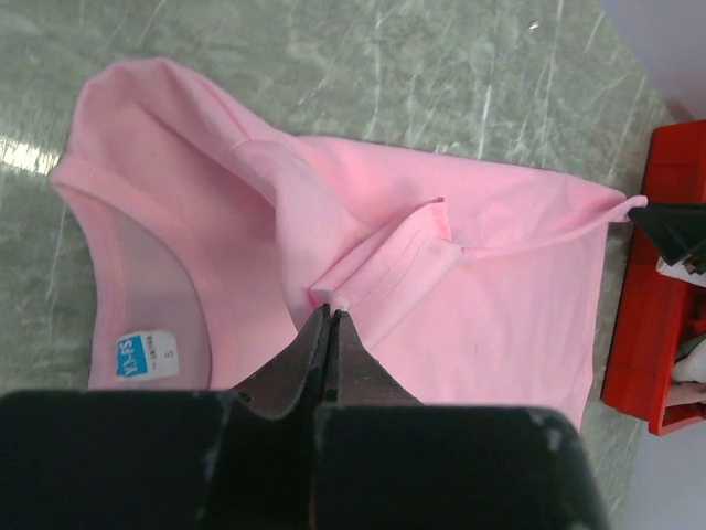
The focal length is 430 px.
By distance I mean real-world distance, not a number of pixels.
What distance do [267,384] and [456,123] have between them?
31.6 cm

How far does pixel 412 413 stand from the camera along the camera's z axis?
0.109 feet

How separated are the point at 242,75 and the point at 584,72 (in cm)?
40.6

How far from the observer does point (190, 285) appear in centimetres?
23.1

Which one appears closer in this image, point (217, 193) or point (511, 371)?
point (217, 193)

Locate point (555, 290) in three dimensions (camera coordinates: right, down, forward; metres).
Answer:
(0.232, 0.026, 0.490)

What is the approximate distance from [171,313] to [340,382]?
0.556 ft

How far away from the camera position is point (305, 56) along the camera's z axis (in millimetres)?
256

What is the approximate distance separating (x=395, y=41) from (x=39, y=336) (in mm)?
275

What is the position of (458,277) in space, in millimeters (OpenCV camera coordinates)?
(92, 9, 373)

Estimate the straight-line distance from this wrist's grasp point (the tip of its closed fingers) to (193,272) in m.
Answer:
0.114

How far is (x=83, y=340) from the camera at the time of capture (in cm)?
20.3

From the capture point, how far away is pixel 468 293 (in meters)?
0.386

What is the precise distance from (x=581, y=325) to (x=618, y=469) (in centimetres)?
34.8

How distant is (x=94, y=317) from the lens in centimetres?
20.5

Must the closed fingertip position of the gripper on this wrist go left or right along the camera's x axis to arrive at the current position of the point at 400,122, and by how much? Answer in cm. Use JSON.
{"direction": "right", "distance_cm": 4.2}

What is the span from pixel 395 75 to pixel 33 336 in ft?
0.865

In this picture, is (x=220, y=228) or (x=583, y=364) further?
(x=583, y=364)

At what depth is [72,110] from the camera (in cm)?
18.9

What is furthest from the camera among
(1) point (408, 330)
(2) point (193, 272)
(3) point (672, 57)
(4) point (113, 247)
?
(3) point (672, 57)

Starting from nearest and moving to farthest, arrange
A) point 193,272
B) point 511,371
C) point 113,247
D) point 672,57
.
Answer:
point 113,247, point 193,272, point 511,371, point 672,57

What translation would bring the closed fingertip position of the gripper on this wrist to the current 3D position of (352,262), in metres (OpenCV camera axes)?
(0.006, -0.020, 0.067)

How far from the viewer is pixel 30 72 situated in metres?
0.179

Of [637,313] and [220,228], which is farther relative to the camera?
[637,313]

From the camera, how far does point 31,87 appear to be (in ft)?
0.589

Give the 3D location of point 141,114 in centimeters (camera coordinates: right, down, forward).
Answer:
(-10.1, -7.4, 20.5)

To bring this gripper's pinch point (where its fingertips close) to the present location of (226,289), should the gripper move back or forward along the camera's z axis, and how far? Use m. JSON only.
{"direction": "forward", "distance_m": 0.095}
